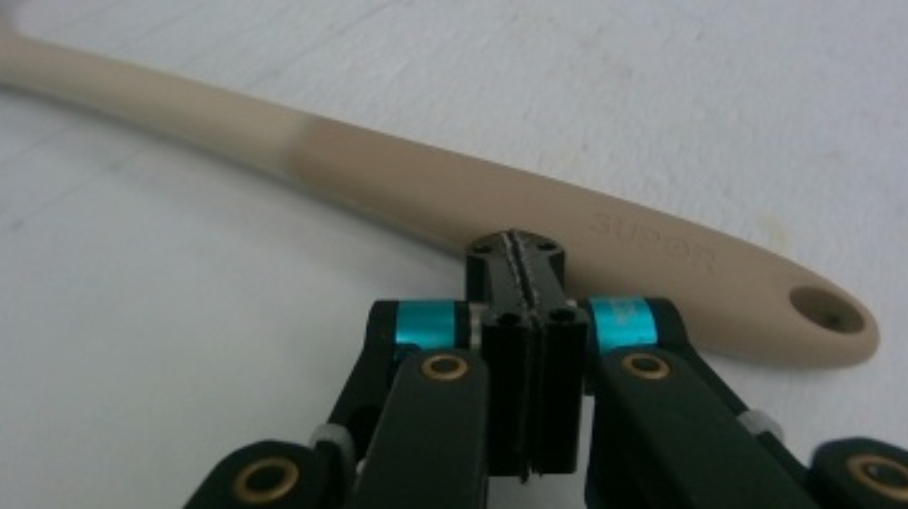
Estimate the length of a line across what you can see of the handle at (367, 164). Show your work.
Physical size: about 22.9 cm
Edges: (7, 33), (874, 349)
Size in the image = sqrt((874 - 7)^2 + (349 - 33)^2) = 923 px
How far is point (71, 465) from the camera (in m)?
0.098
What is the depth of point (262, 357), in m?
0.109
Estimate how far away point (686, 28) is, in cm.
16.4
